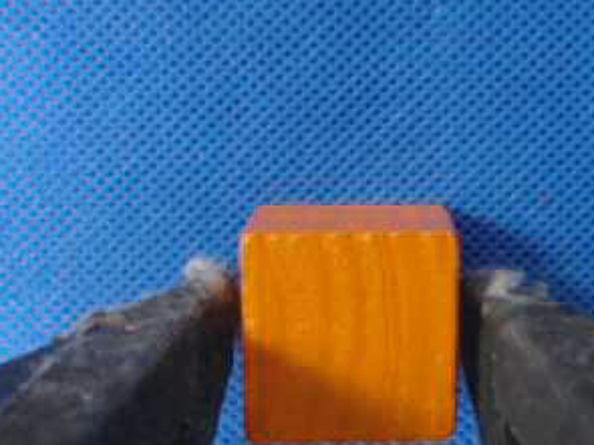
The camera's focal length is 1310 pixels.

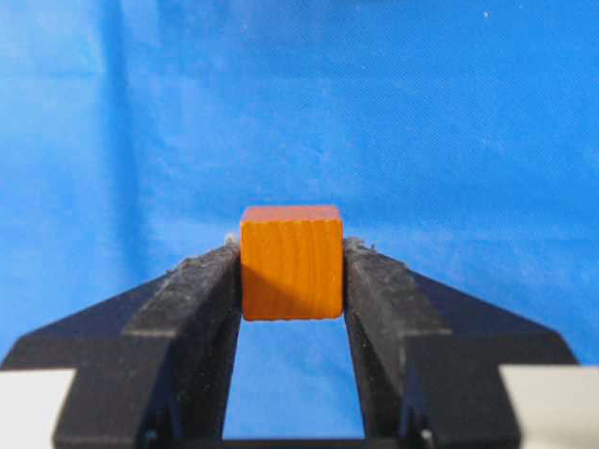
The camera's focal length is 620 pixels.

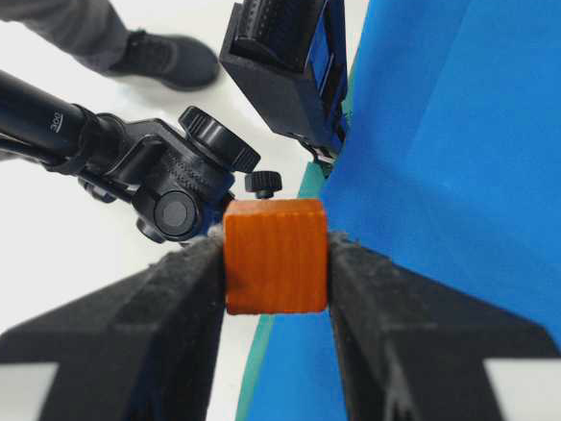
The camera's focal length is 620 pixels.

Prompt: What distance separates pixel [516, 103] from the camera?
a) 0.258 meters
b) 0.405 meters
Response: b

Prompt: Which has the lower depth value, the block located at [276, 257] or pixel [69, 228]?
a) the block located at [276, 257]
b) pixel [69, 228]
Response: a

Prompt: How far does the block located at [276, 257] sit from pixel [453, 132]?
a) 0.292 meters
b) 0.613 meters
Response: a

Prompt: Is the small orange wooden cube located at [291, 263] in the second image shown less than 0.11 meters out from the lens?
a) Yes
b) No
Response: b

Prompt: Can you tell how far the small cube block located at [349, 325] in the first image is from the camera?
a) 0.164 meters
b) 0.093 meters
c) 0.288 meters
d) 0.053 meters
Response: a

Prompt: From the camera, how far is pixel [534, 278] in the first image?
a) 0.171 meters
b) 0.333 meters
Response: a

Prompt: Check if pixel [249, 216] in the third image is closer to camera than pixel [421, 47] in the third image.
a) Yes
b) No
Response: a

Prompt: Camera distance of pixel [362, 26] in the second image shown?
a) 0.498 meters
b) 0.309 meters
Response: b

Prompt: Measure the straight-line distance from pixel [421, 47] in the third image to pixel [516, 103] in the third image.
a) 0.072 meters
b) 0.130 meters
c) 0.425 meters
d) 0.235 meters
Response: a

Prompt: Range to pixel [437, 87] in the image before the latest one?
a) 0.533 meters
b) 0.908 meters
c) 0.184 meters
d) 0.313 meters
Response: d

